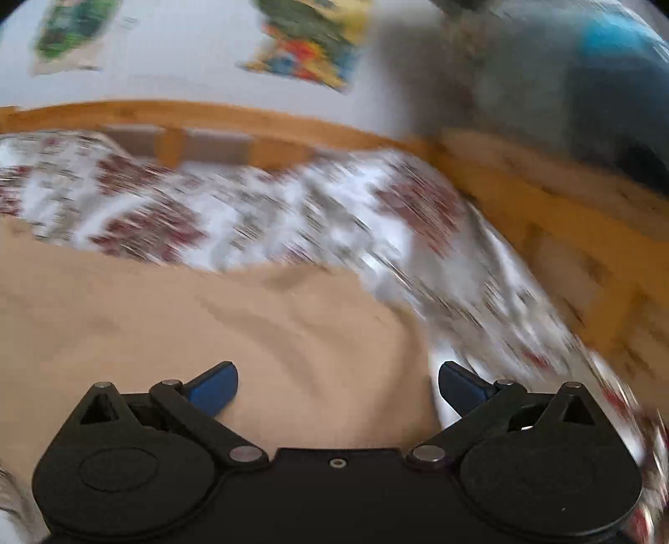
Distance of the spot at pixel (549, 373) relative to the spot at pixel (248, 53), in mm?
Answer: 740
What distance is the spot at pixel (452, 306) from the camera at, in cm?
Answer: 32.4
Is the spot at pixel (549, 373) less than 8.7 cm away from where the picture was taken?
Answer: no
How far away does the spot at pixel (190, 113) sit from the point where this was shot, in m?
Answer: 0.486
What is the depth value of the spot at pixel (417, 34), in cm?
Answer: 53.9
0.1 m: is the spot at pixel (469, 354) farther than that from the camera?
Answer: yes
